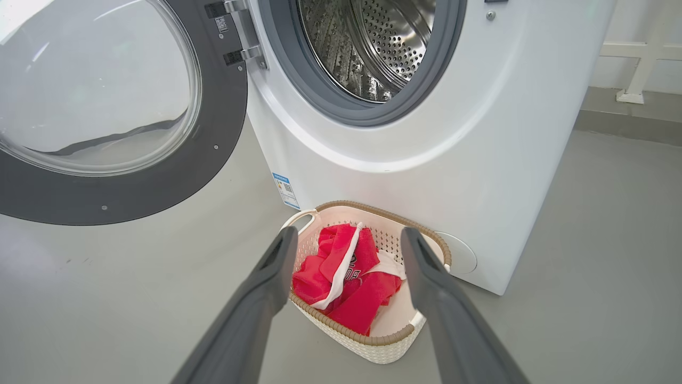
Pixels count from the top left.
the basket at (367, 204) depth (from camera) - 55.2 centimeters
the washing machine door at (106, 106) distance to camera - 38.7 centimeters
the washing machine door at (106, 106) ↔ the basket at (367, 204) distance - 46.6 centimeters
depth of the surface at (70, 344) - 58.3 centimeters
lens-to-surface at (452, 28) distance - 29.2 centimeters
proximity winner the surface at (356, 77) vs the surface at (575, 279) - the surface at (575, 279)
